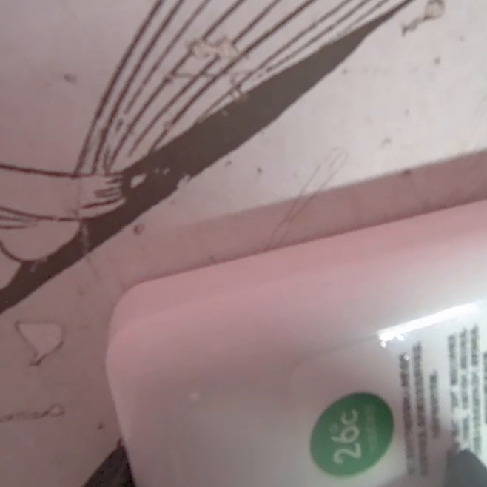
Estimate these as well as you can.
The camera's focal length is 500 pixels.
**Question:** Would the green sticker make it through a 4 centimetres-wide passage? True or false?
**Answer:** true

